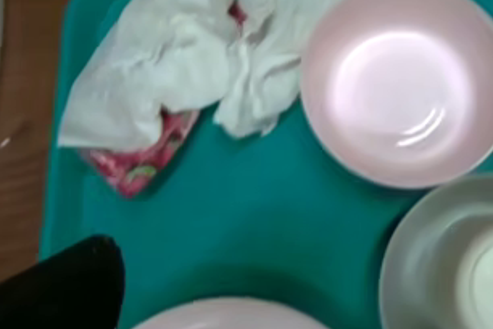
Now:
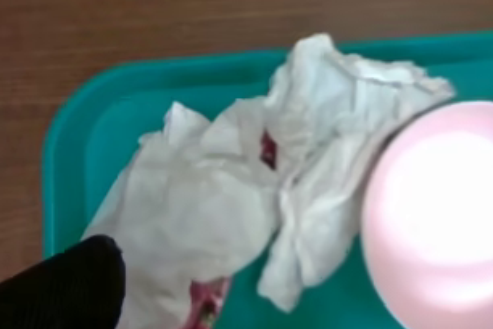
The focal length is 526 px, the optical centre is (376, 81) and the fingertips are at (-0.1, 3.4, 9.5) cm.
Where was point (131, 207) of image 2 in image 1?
[120, 45]
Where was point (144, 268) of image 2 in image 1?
[126, 93]
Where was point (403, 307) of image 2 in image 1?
[335, 142]
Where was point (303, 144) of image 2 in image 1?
[264, 12]
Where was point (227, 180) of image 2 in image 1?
[198, 31]
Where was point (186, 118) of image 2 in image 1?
out of view
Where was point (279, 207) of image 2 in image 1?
[238, 56]
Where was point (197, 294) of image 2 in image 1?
[167, 123]
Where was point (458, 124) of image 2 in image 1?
[394, 0]
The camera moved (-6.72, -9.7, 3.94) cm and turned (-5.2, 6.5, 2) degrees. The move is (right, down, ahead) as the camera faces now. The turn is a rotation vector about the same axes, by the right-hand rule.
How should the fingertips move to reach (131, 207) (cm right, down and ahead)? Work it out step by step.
Match in image 1: (120, 45)
Lens distortion: small
With the camera's turn undone = (120, 45) rotated by (5.2, -6.5, -2) degrees = (36, 3)
Parallax in y = 3 - 207 = -204 px
Pixels from centre = 3 - 81 = -78 px
Depth = (focal length × move down - pixels from centre × move ahead) / parallax = (526 × (-9.7) - (-78) × 3.94) / (-204) = (-5102.2 - (-307.32)) / (-204) = -4794.88 / (-204) = 23.5 cm
Right of the camera = (x - centre x) × depth / focal length = (131 - 376) × 23.5 / 526 = -10.9 cm
Down from the camera = (y - centre y) × depth / focal length = (207 - 81) × 23.5 / 526 = 5.6 cm
From the fingertips = (right, down, depth) - fingertips = (-10.9, 5.6, 23.5) - (-0.1, 3.4, 9.5) = (-10.8, 2.2, 14.0) cm
Between the fingers? no
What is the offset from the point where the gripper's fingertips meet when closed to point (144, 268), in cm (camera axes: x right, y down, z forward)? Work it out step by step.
Match in image 1: (126, 93)
Lens distortion: small
With the camera's turn undone = (126, 93) rotated by (5.2, -6.5, -2) degrees = (48, 55)
Parallax in y = 55 - 268 = -213 px
Pixels from centre = 55 - 81 = -26 px
Depth = (focal length × move down - pixels from centre × move ahead) / parallax = (526 × (-9.7) - (-26) × 3.94) / (-213) = (-5102.2 - (-102.44)) / (-213) = -4999.76 / (-213) = 23.5 cm
Right of the camera ≈ -10.5 cm
Down from the camera ≈ 8.5 cm
From the fingertips = (right, down, depth) - fingertips = (-10.5, 8.5, 23.5) - (-0.1, 3.4, 9.5) = (-10.4, 5.1, 14.0) cm
Between the fingers? no
